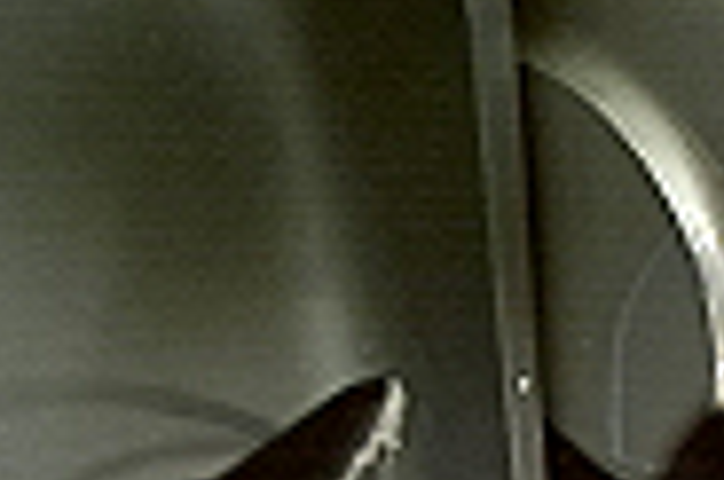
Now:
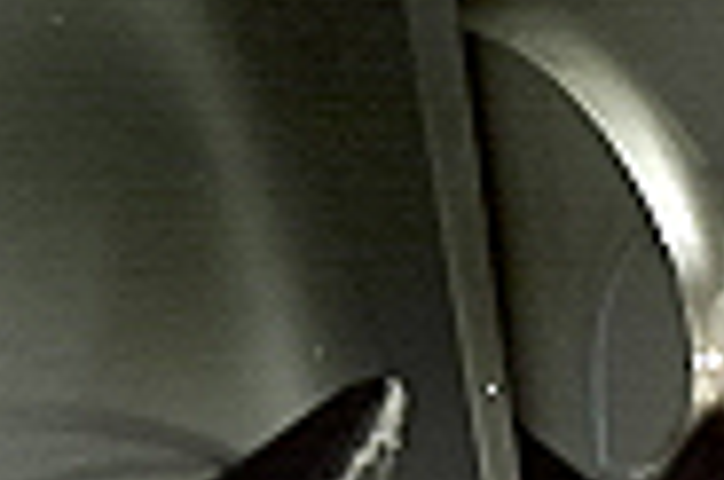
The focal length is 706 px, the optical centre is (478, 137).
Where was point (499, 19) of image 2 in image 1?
[548, 52]
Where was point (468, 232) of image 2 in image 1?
[512, 240]
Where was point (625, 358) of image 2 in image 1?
[650, 359]
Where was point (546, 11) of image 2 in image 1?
[595, 48]
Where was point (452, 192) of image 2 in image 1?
[500, 204]
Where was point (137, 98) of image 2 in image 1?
[221, 108]
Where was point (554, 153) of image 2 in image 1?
[596, 174]
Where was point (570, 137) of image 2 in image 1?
[612, 161]
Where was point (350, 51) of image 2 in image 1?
[415, 75]
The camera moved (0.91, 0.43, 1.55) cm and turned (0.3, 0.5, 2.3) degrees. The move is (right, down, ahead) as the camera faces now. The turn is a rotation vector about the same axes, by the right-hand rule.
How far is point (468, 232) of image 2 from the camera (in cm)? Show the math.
In image 1: (512, 240)
Lens distortion: small
With the camera's turn undone = (512, 240) rotated by (-0.3, -0.5, -2.3) degrees = (510, 242)
Disparity in x = 510 - 468 = 42 px
Pixels from centre = 510 - 478 = 32 px
Depth = (focal length * move right - pixels from centre * move ahead) / disparity = (706 * 0.91 - 32 * 1.55) / 42 = (642.46 - 49.6) / 42 = 592.86 / 42 = 14.1 cm
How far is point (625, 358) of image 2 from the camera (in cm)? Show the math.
In image 1: (650, 359)
Lens distortion: small
With the camera's turn undone = (650, 359) rotated by (-0.3, -0.5, -2.3) degrees = (653, 356)
Disparity in x = 653 - 625 = 28 px
Pixels from centre = 653 - 478 = 175 px
Depth = (focal length * move right - pixels from centre * move ahead) / disparity = (706 * 0.91 - 175 * 1.55) / 28 = (642.46 - 271.25) / 28 = 371.21 / 28 = 13.3 cm
